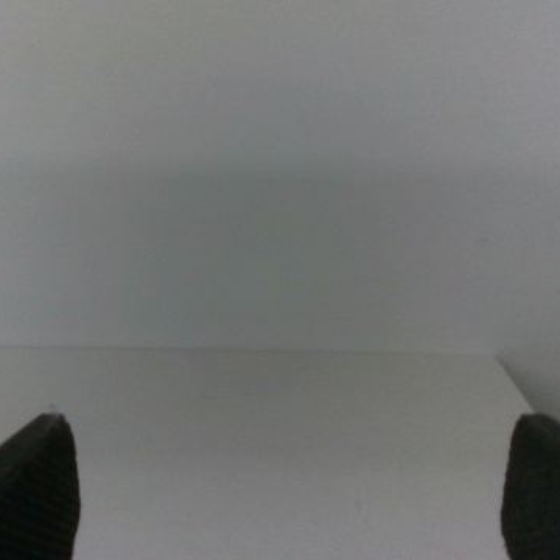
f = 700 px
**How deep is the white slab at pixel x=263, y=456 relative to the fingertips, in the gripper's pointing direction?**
335 mm

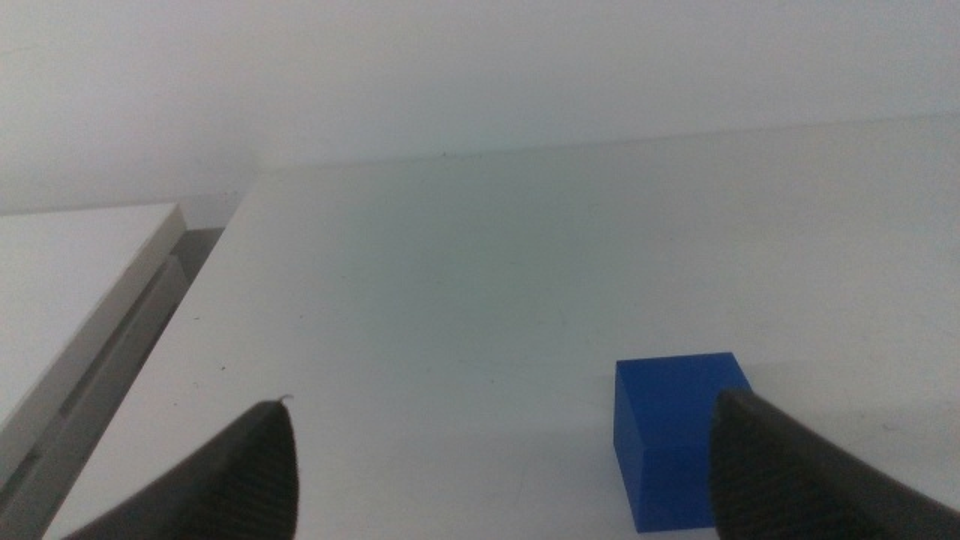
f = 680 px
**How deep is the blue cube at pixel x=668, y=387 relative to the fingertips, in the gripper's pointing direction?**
140 mm

